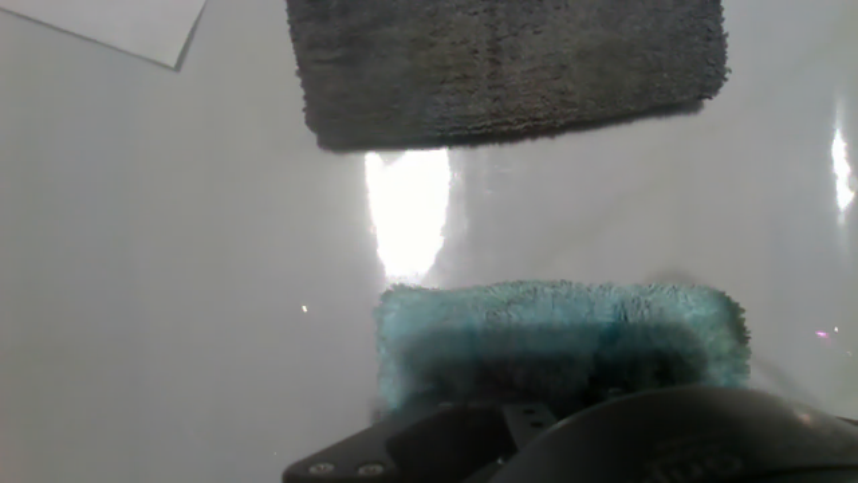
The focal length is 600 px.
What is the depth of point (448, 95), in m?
0.266
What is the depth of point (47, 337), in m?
0.294
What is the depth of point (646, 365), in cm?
15.5
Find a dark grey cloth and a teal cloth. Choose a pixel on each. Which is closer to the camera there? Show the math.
Dark grey cloth: at (431, 73), depth ~ 26.4 cm
Teal cloth: at (570, 344), depth ~ 15.6 cm
Comparison: 15.6 < 26.4
Answer: teal cloth
